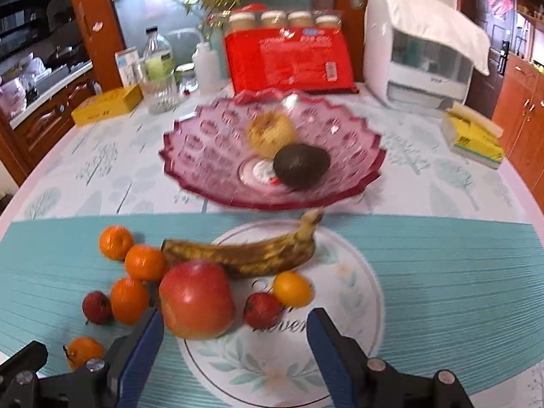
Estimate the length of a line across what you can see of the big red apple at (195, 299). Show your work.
Real size ≈ 6.3 cm
Edge pixels: (186, 261), (206, 338)
Size in pixels = √((206 - 186)² + (338 - 261)²) = 80 px
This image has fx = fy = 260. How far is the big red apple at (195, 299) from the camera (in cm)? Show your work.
Depth = focal length · real size / size in pixels = 260 · 6.3 / 80 = 20.5 cm
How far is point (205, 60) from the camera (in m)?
0.503
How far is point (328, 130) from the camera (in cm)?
34.6
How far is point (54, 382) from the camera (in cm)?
6.0
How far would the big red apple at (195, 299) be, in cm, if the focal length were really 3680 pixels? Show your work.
Depth = focal length · real size / size in pixels = 3680 · 6.3 / 80 = 289.8 cm
